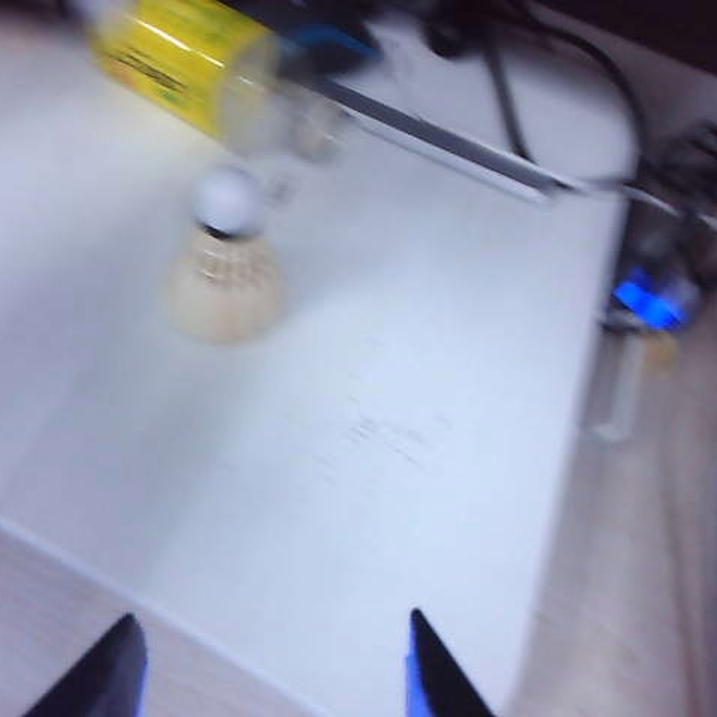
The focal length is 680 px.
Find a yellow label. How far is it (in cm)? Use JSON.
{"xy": [172, 51], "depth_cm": 36.1}
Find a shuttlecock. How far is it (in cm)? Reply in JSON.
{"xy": [224, 292], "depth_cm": 31.7}
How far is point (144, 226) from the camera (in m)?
0.361
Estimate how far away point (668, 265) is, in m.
0.445
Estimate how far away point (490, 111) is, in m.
0.457
